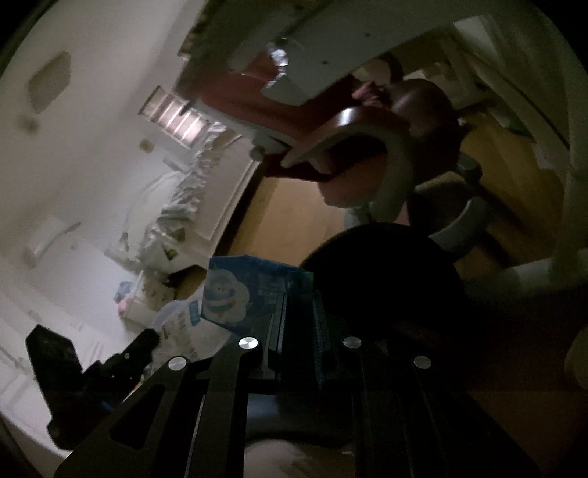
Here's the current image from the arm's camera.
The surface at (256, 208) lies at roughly 2.07 m from the camera.
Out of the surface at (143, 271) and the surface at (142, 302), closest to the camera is the surface at (142, 302).
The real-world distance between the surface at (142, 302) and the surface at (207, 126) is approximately 3.20 m.
